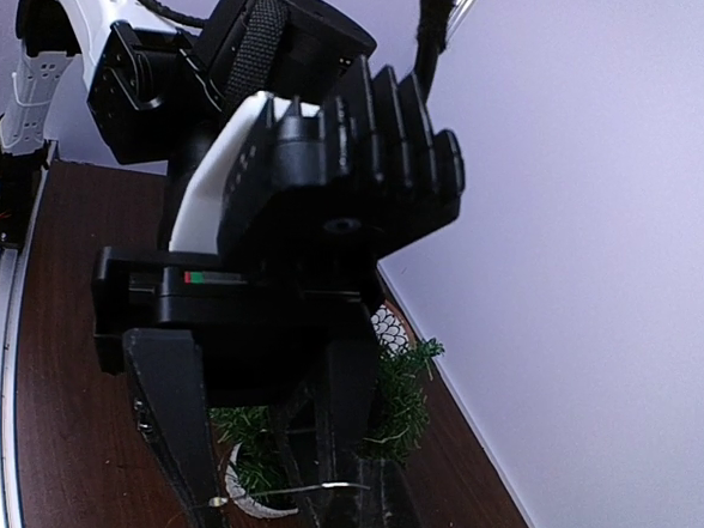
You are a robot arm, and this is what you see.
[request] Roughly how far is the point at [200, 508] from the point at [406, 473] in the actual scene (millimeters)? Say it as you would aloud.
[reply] five hundred forty-one millimetres
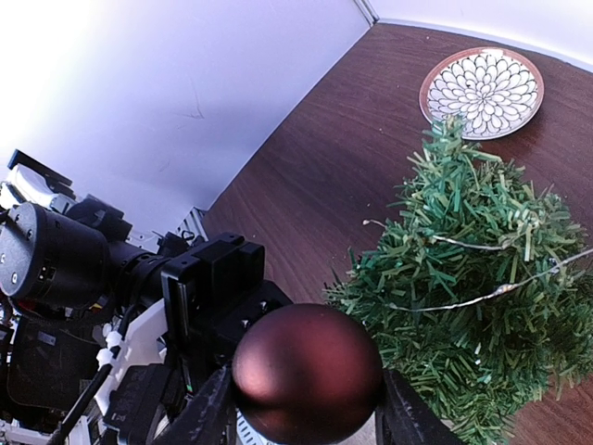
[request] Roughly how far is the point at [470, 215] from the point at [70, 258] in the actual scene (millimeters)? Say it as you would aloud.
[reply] two hundred two millimetres
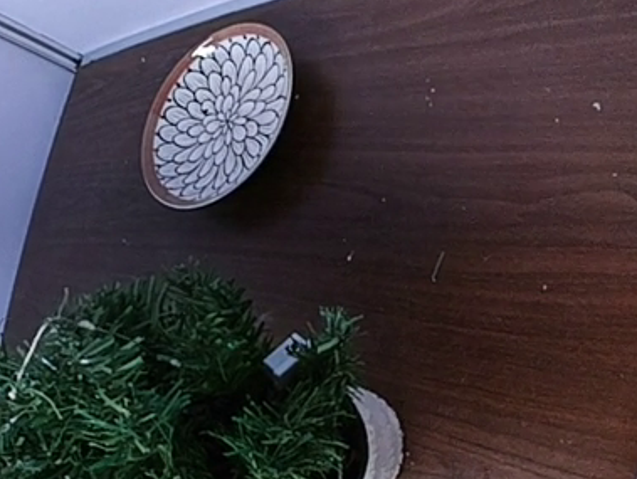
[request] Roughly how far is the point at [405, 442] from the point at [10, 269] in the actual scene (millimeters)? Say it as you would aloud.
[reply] seven hundred twenty-eight millimetres
